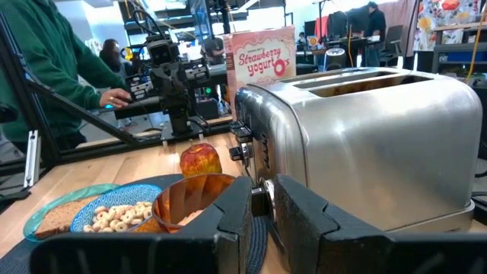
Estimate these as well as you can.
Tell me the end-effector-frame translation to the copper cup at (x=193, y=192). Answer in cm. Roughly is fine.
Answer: You'd move 7 cm to the left, 10 cm down and 15 cm forward.
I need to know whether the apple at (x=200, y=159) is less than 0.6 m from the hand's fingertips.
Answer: Yes.
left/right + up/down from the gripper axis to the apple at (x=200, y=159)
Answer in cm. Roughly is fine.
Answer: The alignment correction needed for the apple at (x=200, y=159) in gripper coordinates is 8 cm to the left and 13 cm down.
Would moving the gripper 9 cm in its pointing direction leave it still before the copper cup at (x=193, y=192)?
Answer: Yes.
